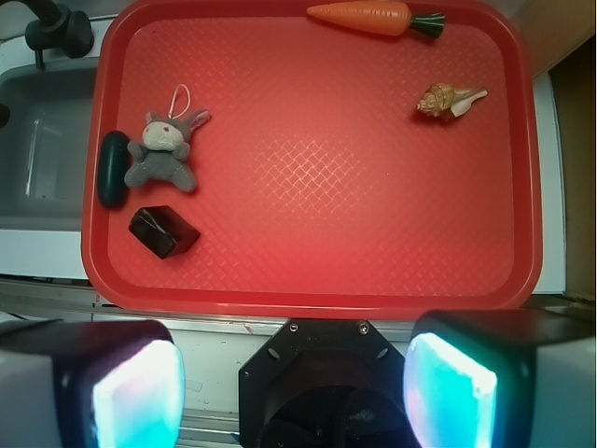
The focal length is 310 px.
Where in the image do you see a carrot, and how far from the camera (in centimetres)? -> (372, 16), 26.6cm
Need depth of the bunny from the camera. I need it in centimetres. -> ~25.3cm
is the camera less than 70cm away from the spot at (17, 149)
Yes or no? -> yes
Roughly how much farther back than the box at (164, 231) is the spot at (339, 260), in centimetres? -> ~4.0cm
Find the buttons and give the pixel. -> buttons not visible
Depth of the spot at (531, 205) from the viewer, in centimetres? -> ~25.9cm
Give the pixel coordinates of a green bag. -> not in view
